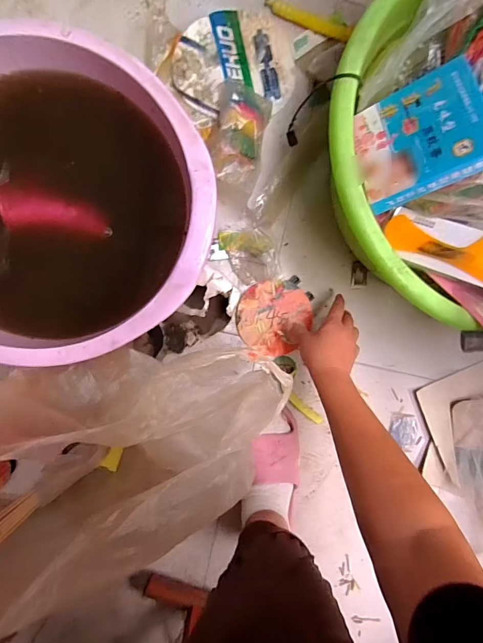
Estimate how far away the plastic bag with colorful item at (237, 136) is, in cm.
56.7
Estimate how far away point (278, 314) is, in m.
0.604
